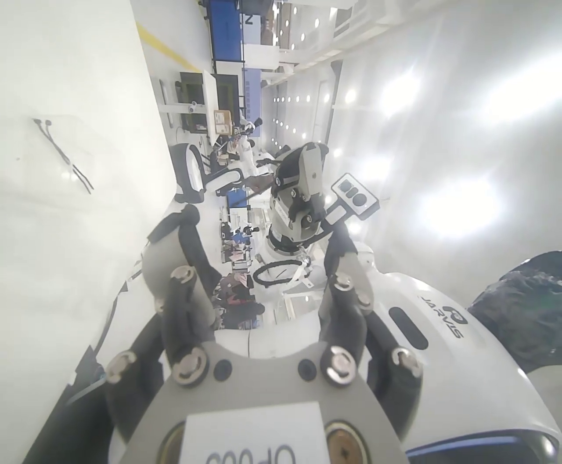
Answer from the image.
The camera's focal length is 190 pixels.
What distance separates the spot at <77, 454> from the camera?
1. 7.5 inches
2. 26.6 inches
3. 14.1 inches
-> 3. 14.1 inches
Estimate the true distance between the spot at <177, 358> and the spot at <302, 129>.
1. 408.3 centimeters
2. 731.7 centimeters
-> 2. 731.7 centimeters
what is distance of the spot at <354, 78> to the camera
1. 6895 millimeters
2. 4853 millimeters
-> 2. 4853 millimeters
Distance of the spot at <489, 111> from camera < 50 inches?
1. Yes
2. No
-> 2. No
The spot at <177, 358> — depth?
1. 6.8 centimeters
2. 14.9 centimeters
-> 1. 6.8 centimeters
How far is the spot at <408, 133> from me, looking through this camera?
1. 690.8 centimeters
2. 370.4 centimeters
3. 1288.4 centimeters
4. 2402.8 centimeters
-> 2. 370.4 centimeters
